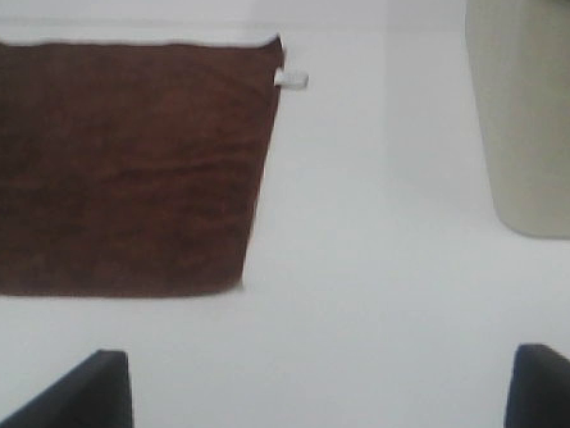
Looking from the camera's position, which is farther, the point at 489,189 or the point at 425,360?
the point at 489,189

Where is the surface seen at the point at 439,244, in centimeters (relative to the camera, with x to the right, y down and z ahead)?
(11.8, 2.3, 48.1)

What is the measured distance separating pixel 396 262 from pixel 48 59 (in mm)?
450

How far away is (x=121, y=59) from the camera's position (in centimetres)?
69.2

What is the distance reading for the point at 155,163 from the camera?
0.57m

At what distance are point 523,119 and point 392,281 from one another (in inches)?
5.62

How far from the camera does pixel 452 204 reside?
0.51 meters

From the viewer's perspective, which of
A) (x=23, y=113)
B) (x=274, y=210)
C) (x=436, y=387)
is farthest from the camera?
(x=23, y=113)

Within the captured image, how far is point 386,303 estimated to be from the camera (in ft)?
1.47

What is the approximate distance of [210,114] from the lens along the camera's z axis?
24.22 inches

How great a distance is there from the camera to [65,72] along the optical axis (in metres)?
0.68

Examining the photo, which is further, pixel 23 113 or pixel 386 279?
pixel 23 113

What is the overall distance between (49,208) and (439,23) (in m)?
0.45

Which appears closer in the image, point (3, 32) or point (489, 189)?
point (489, 189)

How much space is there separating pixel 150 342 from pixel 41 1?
20.85 inches

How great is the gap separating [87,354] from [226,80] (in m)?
0.33

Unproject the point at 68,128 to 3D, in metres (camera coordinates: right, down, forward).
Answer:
(-0.201, -0.079, 0.612)

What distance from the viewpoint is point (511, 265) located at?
0.46 m

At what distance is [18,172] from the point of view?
57.1 centimetres

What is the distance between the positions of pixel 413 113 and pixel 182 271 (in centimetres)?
26.7

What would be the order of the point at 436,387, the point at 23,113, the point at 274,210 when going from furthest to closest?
the point at 23,113 → the point at 274,210 → the point at 436,387

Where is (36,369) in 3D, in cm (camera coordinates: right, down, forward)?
(-16.3, 10.2, 43.0)

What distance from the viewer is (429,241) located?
19.04 inches
